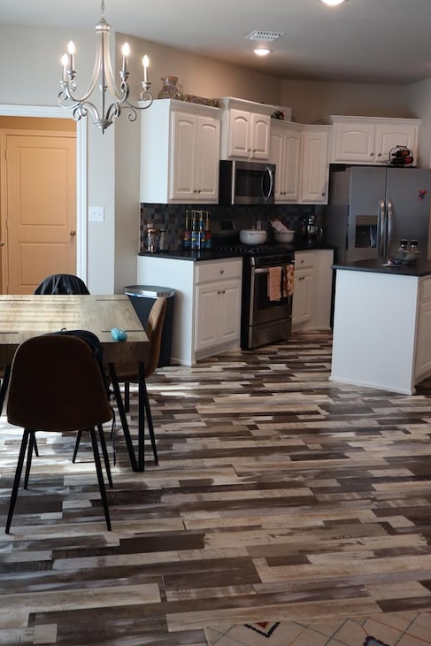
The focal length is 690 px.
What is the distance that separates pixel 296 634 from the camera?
2.34 metres

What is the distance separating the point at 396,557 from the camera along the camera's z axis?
284cm

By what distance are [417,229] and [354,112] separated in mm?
1620

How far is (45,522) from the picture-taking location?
3027mm

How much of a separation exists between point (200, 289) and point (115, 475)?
2395 mm

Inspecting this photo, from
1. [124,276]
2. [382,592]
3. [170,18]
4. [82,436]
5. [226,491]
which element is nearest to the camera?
[382,592]

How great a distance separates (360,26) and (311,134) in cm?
230

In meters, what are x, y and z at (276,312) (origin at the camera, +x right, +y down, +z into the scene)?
(0.58, -0.10, 6.63)

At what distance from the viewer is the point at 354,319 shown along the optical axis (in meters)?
5.25

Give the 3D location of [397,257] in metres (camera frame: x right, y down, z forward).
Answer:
(1.41, -0.51, 5.38)

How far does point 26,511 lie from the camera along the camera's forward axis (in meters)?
3.12

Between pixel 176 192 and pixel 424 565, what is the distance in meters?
3.78

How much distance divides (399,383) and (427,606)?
9.00ft

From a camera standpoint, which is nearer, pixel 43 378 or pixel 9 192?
pixel 43 378

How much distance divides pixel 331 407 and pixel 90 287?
2.28 meters

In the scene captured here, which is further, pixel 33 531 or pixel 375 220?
pixel 375 220

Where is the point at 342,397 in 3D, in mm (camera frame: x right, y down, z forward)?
(898, 528, 4979)

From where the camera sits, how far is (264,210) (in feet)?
24.7

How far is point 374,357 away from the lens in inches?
205

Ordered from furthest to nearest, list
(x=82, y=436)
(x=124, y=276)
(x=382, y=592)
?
1. (x=124, y=276)
2. (x=82, y=436)
3. (x=382, y=592)

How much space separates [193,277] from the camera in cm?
558

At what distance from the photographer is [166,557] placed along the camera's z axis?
9.15ft

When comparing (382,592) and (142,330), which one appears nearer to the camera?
(382,592)
